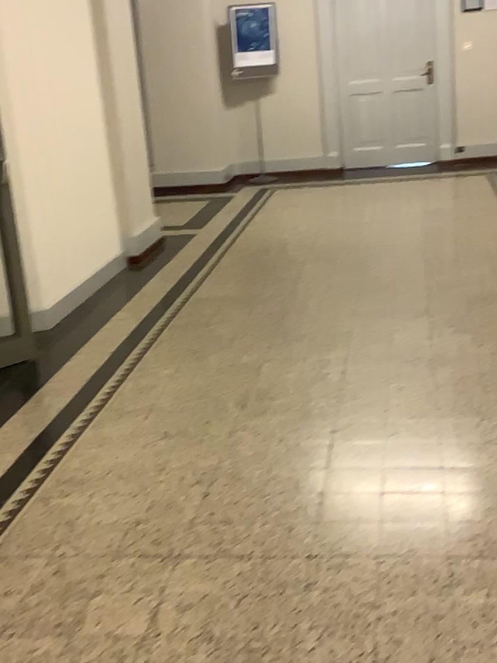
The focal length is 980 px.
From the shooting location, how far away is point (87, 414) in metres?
4.20

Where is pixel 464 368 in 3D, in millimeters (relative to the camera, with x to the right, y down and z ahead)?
(961, 164, 4370)

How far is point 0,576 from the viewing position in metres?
3.00

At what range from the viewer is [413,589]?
107 inches

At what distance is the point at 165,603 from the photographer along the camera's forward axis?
2.77 metres

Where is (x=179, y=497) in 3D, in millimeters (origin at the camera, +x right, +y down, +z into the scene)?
(-236, 567, 3395)

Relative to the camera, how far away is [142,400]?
430 centimetres

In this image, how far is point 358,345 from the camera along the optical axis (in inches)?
188

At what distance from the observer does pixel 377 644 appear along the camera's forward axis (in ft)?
8.21

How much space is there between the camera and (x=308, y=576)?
2839 millimetres

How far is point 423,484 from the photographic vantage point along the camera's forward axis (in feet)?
10.9

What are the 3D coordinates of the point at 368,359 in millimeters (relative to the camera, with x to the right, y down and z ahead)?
(558, 129, 4581)
